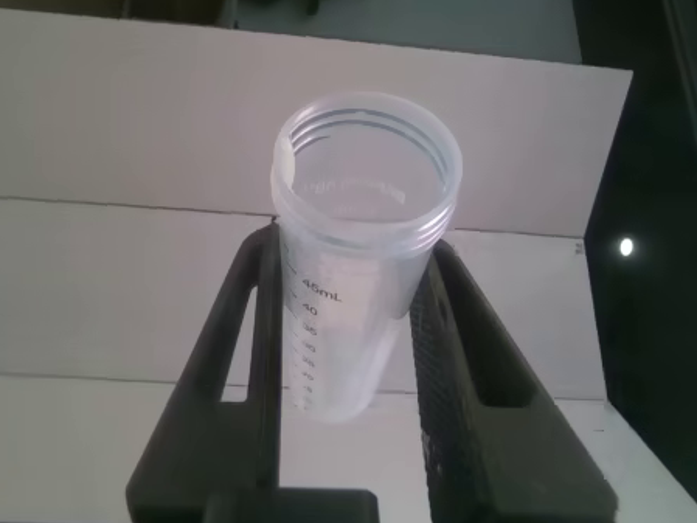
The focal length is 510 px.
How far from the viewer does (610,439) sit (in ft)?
3.600

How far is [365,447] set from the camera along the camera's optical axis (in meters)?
0.982

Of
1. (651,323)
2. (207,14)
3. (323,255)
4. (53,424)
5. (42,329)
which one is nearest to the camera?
(323,255)

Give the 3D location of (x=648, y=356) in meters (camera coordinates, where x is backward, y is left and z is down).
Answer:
(-3.372, -1.900, 0.605)

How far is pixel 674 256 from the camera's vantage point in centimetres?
336.9

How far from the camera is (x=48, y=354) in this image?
0.988 m

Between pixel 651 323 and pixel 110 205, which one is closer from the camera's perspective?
pixel 110 205

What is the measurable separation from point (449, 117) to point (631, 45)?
335.9 centimetres

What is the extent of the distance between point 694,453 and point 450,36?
9.763 ft

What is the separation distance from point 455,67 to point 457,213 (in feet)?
1.133

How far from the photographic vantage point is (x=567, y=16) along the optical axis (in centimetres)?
391.5

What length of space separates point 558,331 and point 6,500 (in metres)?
1.184

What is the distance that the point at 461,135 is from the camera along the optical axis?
117.7 centimetres

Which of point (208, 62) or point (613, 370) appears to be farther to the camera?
point (613, 370)

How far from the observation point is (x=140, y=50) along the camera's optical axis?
1.014m

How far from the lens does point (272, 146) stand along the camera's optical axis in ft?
3.709

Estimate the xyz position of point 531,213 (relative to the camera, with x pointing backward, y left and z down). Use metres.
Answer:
(-1.312, -0.456, -0.120)

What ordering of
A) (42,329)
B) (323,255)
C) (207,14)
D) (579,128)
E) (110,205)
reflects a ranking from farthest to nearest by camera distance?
(207,14), (579,128), (110,205), (42,329), (323,255)

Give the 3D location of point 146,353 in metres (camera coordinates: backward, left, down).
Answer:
(-1.029, 0.427, 0.194)

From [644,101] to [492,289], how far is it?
124.70 inches

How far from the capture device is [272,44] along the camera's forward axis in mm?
1038

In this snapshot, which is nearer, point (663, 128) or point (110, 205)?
point (110, 205)

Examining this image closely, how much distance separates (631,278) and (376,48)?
319.8 centimetres
